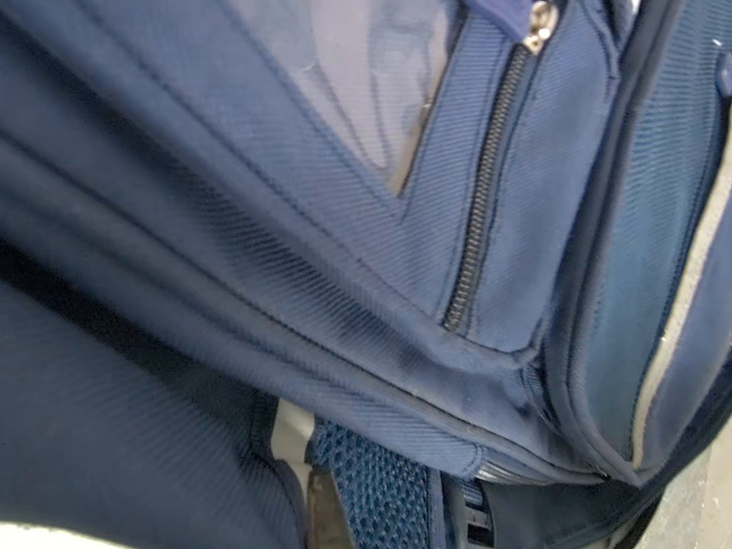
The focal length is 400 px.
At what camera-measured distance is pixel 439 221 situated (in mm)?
104

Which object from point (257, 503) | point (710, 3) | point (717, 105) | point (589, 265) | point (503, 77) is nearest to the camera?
point (257, 503)

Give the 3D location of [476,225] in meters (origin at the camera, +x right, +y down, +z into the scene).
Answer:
(0.028, -0.012, 0.112)

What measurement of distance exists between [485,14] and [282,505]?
11.8 cm

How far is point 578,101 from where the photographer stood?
135mm

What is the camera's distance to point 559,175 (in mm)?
132

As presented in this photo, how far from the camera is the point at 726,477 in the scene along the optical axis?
2.004 ft

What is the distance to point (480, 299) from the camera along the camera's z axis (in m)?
0.117

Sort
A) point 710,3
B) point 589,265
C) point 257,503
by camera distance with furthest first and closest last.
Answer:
point 710,3, point 589,265, point 257,503

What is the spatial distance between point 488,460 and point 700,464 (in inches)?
22.43

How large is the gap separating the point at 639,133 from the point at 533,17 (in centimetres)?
6.1

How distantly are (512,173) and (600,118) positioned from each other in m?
0.047

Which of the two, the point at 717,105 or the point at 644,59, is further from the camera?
the point at 717,105

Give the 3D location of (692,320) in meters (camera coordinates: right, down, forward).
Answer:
(0.152, 0.021, 0.220)

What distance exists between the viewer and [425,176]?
10.1 cm

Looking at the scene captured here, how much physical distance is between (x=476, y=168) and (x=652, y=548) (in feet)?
1.729

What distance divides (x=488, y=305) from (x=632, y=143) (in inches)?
3.06

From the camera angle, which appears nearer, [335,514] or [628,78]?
[335,514]

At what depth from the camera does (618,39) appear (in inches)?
5.81

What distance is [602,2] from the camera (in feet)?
0.464

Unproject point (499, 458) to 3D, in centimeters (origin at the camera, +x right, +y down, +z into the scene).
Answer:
(4.3, 5.8, 14.5)

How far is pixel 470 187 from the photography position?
0.361 ft
